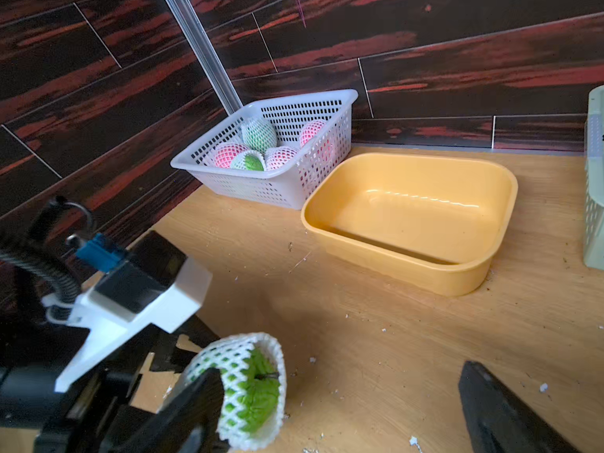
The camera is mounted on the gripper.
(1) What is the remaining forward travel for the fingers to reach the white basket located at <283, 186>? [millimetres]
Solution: 336 mm
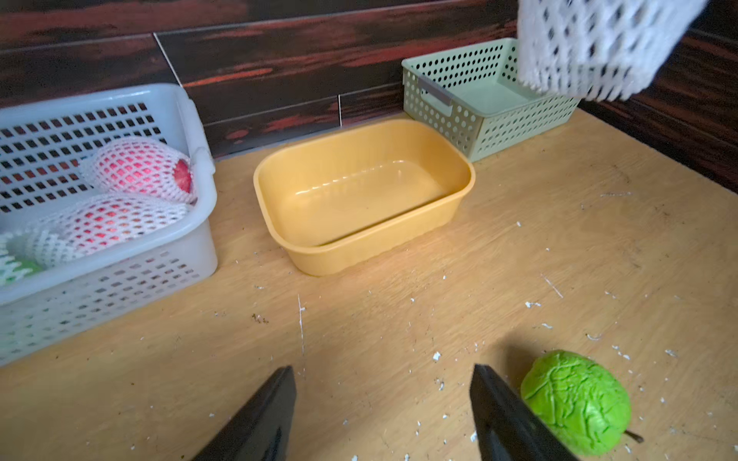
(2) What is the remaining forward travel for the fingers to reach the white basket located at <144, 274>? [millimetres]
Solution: 119 mm
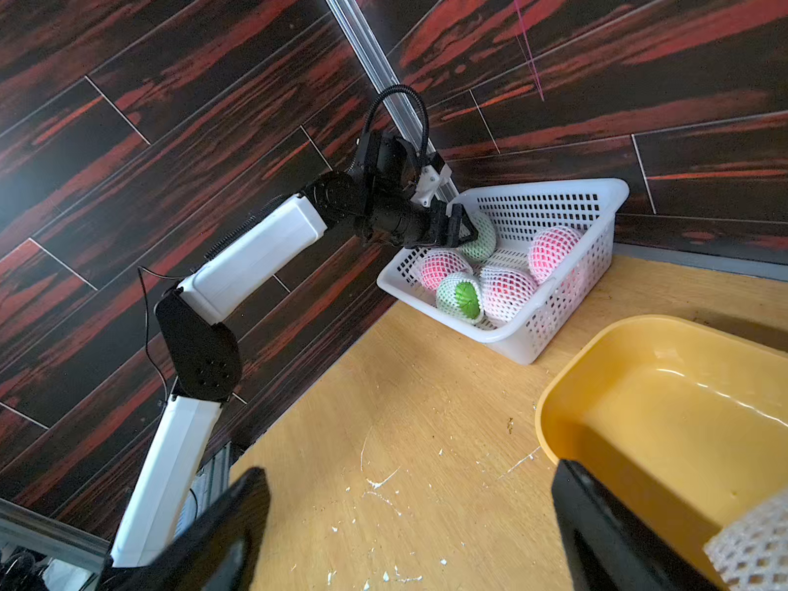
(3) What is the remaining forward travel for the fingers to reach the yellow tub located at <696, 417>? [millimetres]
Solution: 150 mm
